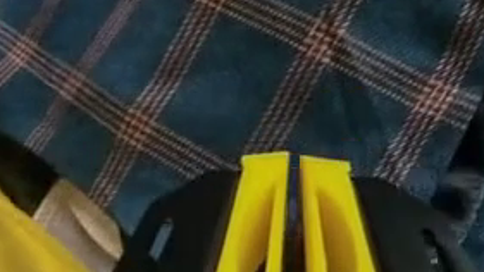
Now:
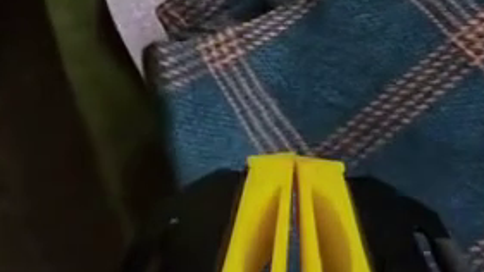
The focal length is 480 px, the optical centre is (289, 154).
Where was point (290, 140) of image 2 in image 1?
[9, 42]
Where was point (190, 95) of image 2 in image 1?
out of view
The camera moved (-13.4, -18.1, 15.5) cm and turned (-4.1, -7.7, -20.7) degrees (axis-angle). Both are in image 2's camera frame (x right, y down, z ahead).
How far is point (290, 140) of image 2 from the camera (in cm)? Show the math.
In image 1: (9, 42)
Lens distortion: too large to triangulate
Depth: about 21.7 cm
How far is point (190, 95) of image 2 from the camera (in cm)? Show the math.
In image 1: out of view, so can't triangulate
Depth: about 23.3 cm
